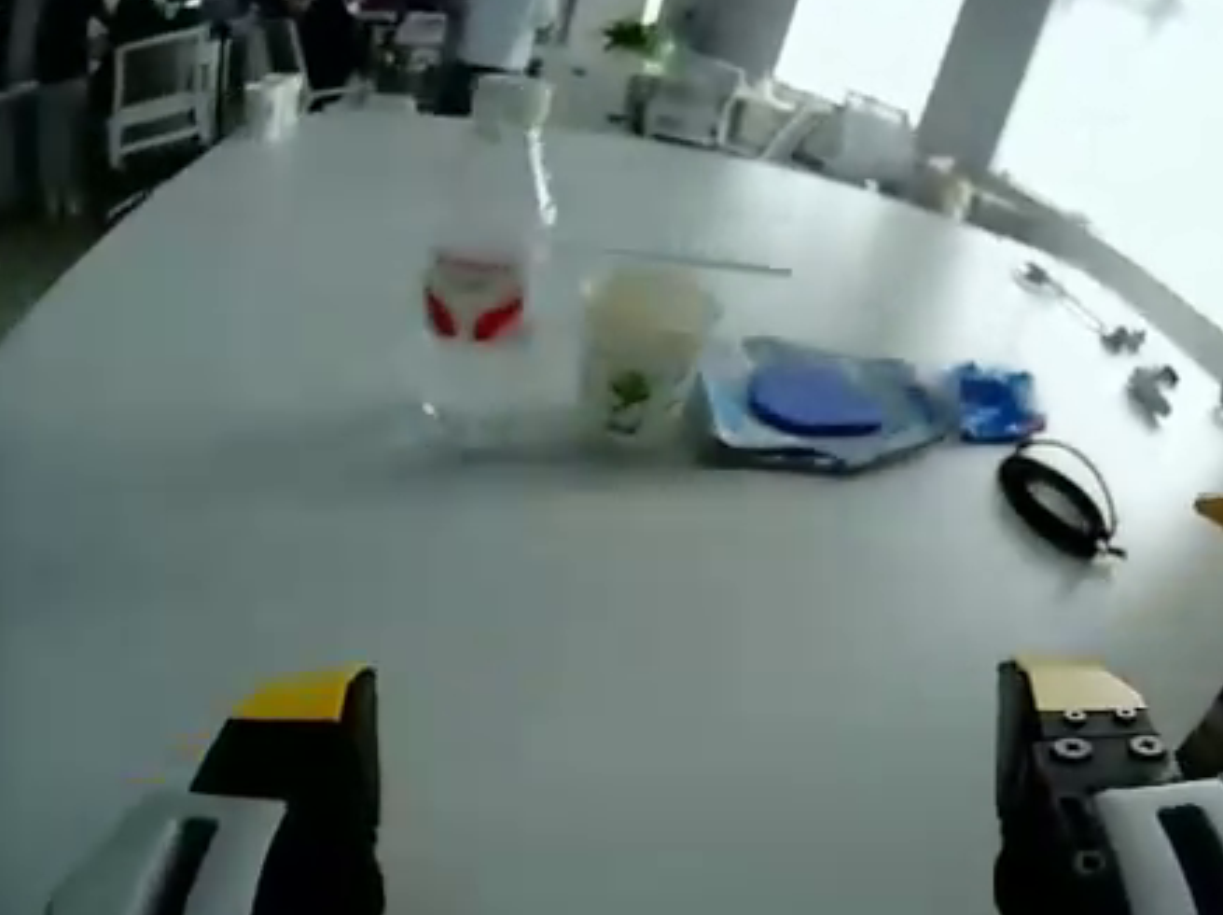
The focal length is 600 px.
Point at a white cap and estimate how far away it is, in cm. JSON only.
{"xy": [510, 102], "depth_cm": 20.4}
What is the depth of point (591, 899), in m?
0.14
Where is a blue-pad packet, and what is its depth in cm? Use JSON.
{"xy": [790, 404], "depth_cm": 38.1}
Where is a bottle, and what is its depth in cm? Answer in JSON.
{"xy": [496, 214], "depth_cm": 22.3}
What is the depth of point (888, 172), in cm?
225.4
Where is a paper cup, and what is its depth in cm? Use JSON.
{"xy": [653, 317], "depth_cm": 30.0}
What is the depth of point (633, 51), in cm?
307.4
